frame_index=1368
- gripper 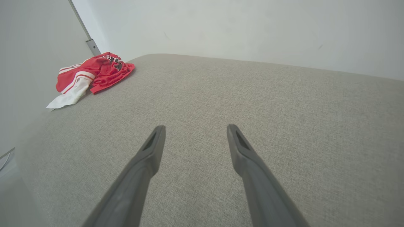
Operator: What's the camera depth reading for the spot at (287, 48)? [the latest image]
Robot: 465 mm
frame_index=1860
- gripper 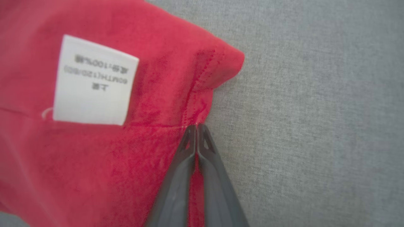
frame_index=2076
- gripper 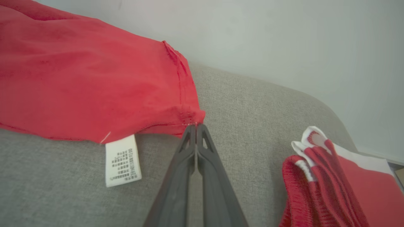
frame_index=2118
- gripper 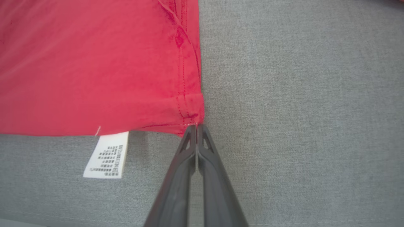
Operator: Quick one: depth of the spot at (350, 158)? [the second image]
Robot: 92 mm
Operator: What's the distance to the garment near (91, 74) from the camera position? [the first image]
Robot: 380 mm
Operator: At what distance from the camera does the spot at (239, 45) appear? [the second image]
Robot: 117 mm
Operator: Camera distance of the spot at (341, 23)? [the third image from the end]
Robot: 117 mm
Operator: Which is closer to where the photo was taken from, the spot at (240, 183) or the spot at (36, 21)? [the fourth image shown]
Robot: the spot at (240, 183)
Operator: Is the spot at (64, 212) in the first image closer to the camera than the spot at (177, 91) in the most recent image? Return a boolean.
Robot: false
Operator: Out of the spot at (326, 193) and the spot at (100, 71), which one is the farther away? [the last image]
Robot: the spot at (100, 71)
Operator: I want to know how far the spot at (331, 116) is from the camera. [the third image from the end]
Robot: 98 mm
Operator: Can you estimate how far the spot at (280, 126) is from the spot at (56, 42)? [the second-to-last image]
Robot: 283 mm
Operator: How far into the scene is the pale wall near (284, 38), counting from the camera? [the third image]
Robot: 332 mm
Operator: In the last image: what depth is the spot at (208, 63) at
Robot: 140 mm
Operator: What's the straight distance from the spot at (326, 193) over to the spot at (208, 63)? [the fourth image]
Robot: 145 mm
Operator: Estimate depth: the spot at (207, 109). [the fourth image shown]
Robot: 133 mm
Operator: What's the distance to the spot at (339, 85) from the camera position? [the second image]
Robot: 103 mm
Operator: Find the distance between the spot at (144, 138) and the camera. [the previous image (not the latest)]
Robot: 138 mm
